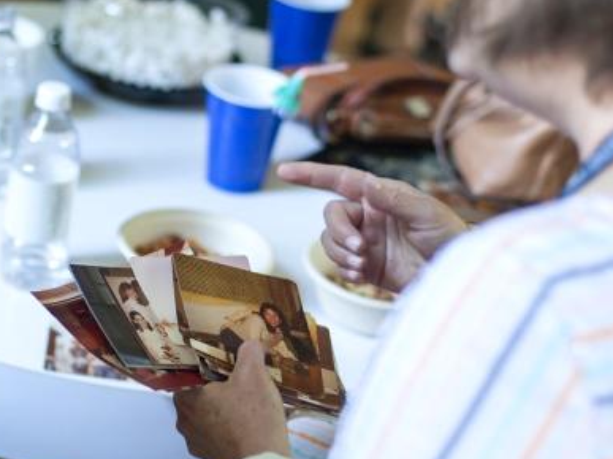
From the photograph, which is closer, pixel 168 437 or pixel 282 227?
pixel 168 437

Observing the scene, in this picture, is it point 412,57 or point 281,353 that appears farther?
point 412,57

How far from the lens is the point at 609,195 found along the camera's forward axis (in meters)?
0.77

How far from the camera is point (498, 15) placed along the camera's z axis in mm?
825

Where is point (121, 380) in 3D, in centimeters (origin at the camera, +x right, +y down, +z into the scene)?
(-19, 15, 120)

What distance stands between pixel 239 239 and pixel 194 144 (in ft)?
0.97

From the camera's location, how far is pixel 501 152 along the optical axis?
5.37ft

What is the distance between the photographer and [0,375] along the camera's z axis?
1189 mm

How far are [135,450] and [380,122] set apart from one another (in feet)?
2.21

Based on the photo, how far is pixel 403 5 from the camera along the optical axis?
3.42 metres

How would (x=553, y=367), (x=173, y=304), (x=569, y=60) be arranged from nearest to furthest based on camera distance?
(x=553, y=367) < (x=569, y=60) < (x=173, y=304)

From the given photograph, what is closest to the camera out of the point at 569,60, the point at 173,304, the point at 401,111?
the point at 569,60

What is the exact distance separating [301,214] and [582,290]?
892 millimetres

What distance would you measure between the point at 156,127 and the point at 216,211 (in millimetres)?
232

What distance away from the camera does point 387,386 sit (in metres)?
0.73

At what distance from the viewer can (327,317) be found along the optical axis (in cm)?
137

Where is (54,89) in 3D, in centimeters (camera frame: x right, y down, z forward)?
(-28, -16, 136)

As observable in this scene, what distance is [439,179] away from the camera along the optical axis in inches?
66.9

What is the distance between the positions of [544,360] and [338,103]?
109 cm

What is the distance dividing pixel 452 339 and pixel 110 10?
124cm

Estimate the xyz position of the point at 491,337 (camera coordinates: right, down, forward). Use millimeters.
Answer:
(105, 62, 701)

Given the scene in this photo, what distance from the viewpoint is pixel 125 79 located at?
1.72m

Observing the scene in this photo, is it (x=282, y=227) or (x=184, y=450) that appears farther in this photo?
(x=282, y=227)
